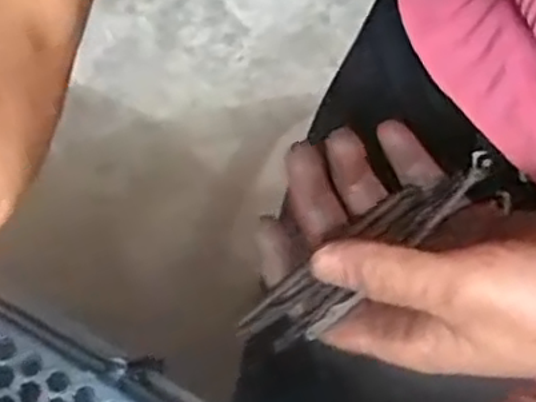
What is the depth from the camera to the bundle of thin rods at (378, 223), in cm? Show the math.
Edges: (253, 335), (482, 150)
Physical size across the view: about 11.4 cm
Apparent size = sqrt((482 - 253)^2 + (335 - 150)^2) = 294 px
Focal length: about 760 px
Depth = focal length * physical size / apparent size = 760 * 11.4 / 294 = 29.5 cm
